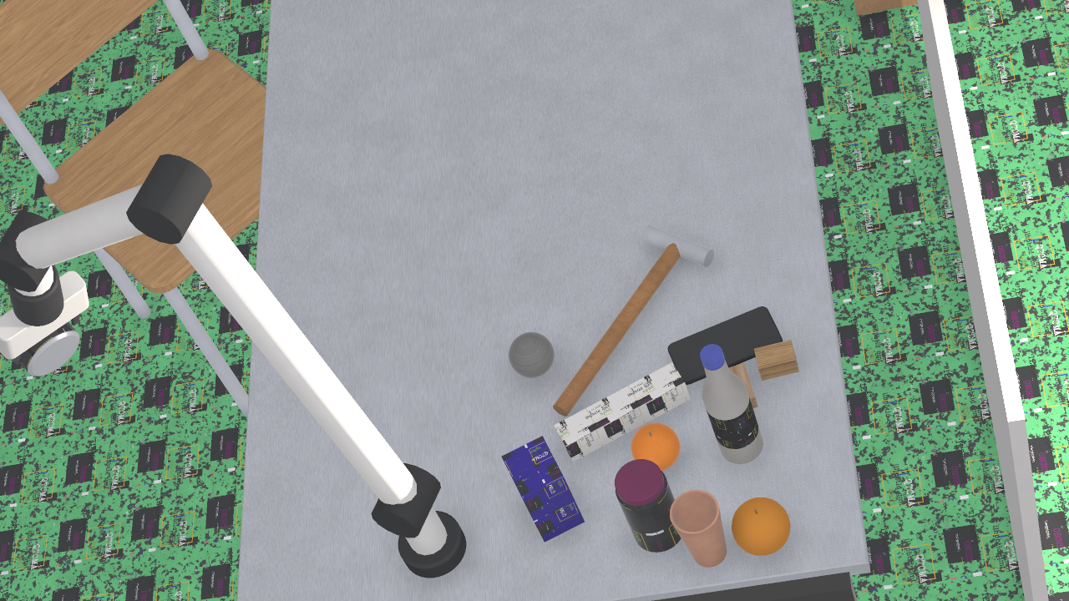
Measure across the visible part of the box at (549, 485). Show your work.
Physical span ~ 6.1 cm
Edges: (523, 498), (564, 478)
Span in pixels = sqrt((564 - 523)**2 + (498 - 478)**2) = 46 px
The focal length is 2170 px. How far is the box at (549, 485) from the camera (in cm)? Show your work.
Distance from the camera = focal length * physical span / span in pixels = 2170 * 6.1 / 46 = 287.8 cm
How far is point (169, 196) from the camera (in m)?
2.406
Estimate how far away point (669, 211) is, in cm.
326.4
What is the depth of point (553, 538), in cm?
298.8
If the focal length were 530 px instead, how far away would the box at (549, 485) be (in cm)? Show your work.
Distance from the camera = focal length * physical span / span in pixels = 530 * 6.1 / 46 = 70.3 cm
